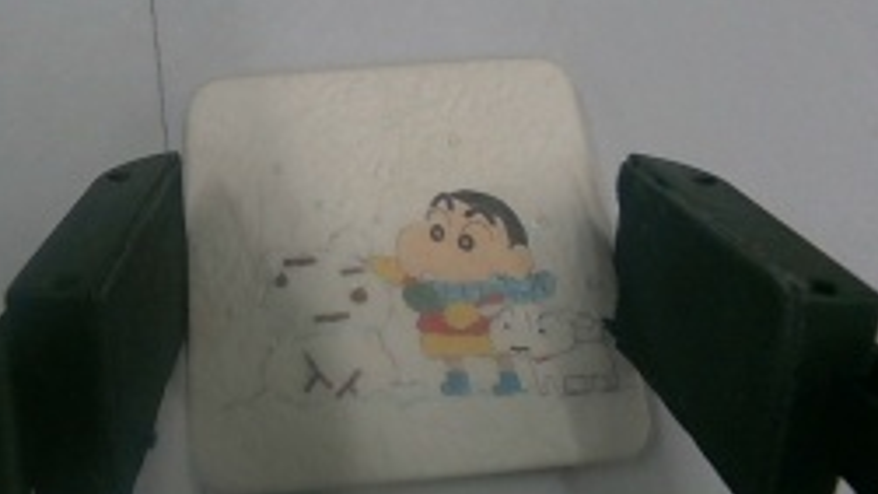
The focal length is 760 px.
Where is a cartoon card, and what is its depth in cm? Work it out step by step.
Location: (404, 355)
Edges: (194, 290), (609, 256)
Apparent size = sqrt((609 - 194)^2 + (290 - 256)^2) = 416 px
True size ≈ 4.7 cm
Depth = focal length * true size / apparent size = 760 * 4.7 / 416 = 8.6 cm
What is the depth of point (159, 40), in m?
0.12
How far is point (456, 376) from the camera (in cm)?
8.6
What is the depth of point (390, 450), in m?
0.09
